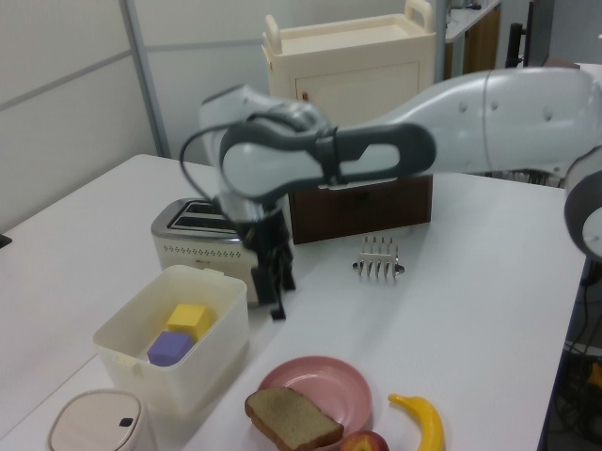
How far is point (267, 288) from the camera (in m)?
0.81
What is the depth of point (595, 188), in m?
0.54
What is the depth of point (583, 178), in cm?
57.0
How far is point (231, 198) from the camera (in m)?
0.80
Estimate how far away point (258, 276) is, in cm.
81.1
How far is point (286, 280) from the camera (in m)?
0.94
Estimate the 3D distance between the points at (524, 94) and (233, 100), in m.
0.36
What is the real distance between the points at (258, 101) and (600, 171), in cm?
41.0
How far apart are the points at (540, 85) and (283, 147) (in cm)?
27.2
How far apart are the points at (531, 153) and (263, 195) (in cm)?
29.5
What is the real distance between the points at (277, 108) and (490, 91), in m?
0.26
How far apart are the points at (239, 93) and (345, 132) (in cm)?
19.5
